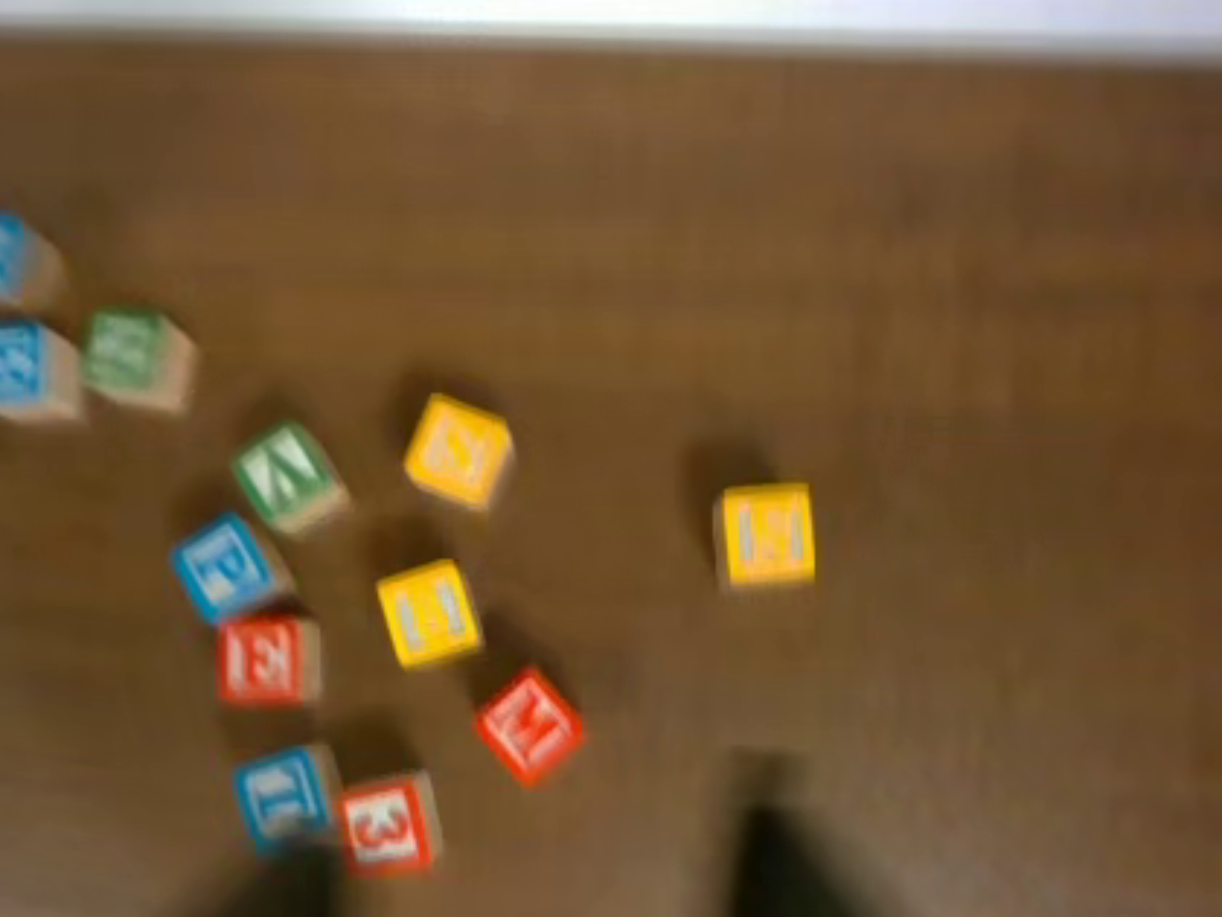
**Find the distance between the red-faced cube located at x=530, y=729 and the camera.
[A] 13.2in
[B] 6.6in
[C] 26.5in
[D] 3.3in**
[A] 13.2in

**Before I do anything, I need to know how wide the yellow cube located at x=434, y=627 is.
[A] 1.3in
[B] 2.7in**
[A] 1.3in

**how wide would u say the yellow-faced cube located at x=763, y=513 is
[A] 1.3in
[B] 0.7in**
[A] 1.3in

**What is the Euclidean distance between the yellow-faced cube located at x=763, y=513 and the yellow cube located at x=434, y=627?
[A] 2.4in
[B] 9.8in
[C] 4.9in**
[C] 4.9in

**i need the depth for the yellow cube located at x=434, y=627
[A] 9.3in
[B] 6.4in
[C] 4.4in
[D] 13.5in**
[D] 13.5in

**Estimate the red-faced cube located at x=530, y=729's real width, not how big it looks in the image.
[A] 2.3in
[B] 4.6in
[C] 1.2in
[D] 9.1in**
[C] 1.2in

